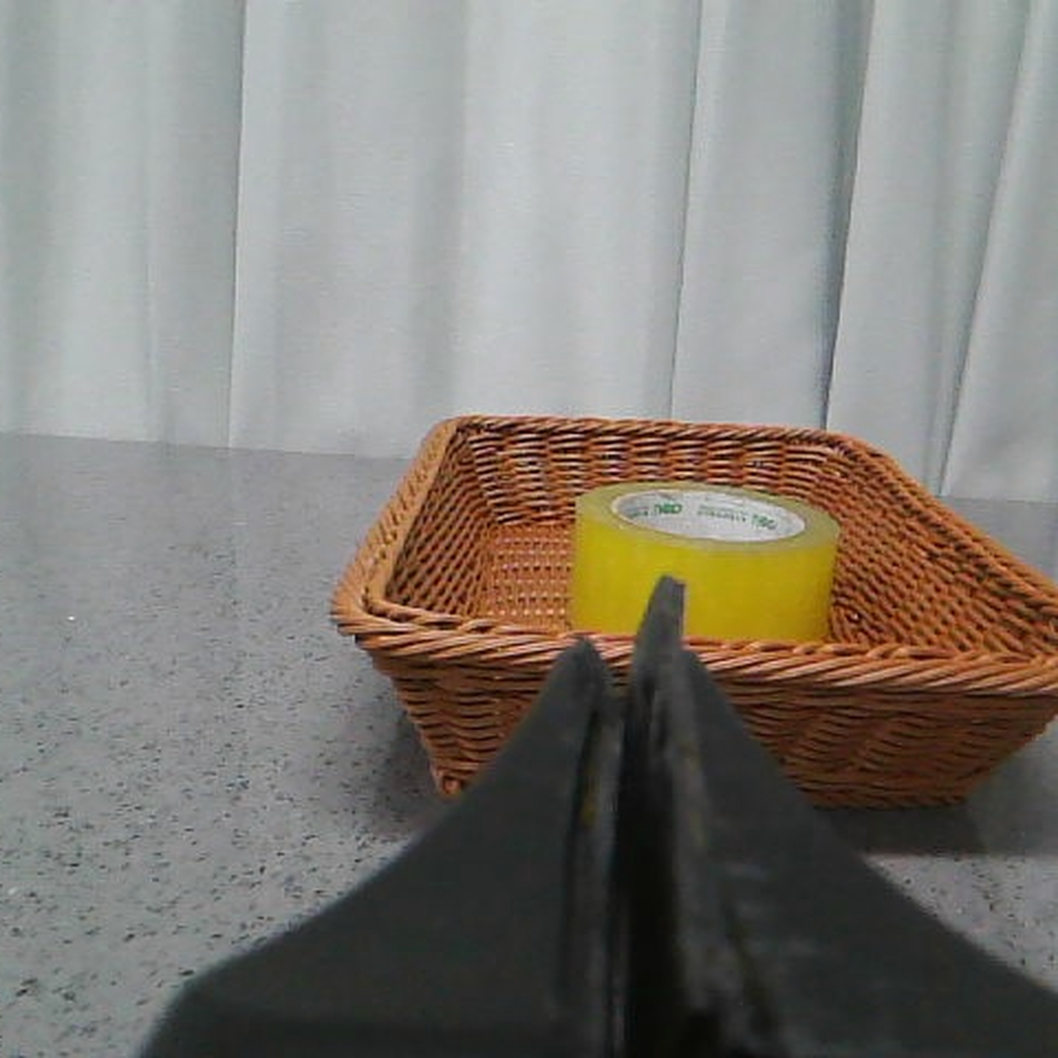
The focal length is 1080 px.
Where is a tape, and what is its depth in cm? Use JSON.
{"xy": [752, 552], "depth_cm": 40.4}
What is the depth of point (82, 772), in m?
0.341
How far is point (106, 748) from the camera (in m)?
0.356
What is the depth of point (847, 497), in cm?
57.5
